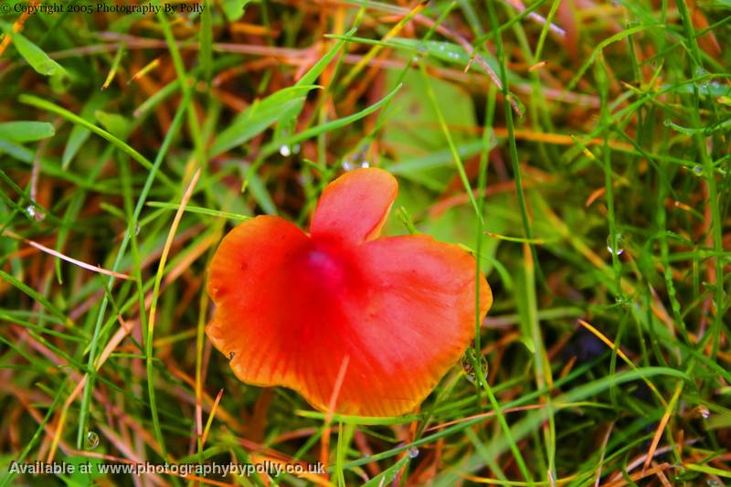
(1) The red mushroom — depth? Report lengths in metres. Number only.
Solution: 0.152
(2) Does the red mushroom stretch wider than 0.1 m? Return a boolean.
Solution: false
